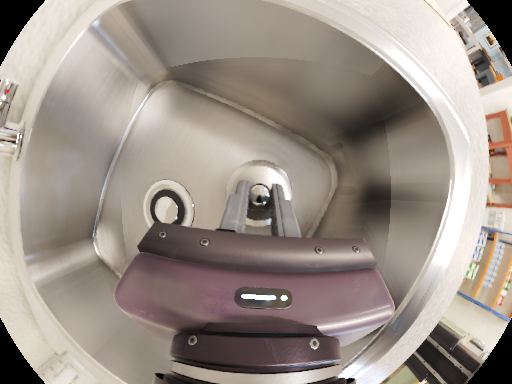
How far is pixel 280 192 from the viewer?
14.2 centimetres

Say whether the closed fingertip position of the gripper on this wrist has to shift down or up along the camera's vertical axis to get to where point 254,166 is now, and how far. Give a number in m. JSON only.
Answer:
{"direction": "up", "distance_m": 0.024}

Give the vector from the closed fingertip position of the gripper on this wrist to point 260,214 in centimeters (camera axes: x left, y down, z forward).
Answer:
(-0.1, 2.3, 0.5)

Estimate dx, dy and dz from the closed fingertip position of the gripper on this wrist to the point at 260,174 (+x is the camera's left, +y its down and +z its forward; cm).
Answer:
(-0.1, -1.6, 0.3)

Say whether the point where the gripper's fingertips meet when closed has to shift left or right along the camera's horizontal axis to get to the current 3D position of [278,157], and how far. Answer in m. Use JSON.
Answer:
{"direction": "right", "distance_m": 0.027}

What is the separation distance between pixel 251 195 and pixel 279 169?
43mm

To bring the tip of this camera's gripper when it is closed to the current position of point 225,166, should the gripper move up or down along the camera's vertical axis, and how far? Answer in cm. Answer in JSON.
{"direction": "up", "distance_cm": 3.4}

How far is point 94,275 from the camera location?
18.8 centimetres

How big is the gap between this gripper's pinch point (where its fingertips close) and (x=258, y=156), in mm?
81

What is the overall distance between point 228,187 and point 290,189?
6.2 cm

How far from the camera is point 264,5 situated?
6.2cm

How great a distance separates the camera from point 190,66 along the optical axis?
169 mm

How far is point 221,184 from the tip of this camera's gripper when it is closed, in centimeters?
8.4

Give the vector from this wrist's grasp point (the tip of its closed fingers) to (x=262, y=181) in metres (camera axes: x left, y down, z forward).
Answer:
(-0.003, -0.009, 0.003)

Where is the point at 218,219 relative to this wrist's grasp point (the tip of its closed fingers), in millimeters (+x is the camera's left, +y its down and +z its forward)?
(55, 39, 68)

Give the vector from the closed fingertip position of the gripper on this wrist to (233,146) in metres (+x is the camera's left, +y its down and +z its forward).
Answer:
(0.034, -0.061, 0.065)

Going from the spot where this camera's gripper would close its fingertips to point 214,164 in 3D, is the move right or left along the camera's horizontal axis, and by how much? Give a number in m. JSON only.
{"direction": "left", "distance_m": 0.061}

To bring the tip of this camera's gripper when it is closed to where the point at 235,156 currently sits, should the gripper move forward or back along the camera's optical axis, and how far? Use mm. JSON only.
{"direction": "forward", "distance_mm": 65}

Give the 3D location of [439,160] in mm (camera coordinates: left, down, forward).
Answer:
(-135, -23, 72)

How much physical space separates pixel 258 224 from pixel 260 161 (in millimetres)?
63
